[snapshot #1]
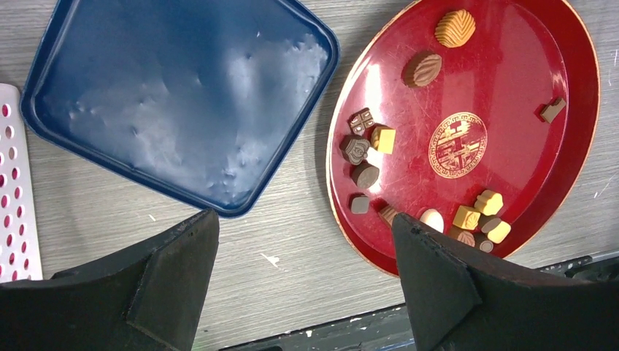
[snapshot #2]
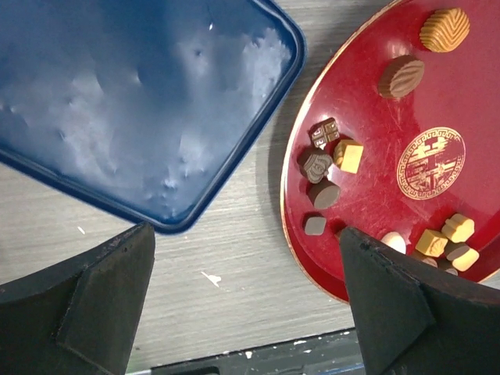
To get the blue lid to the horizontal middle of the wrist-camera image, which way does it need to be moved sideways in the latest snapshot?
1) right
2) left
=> 1)
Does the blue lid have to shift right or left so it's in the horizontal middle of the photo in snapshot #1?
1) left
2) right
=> 2)
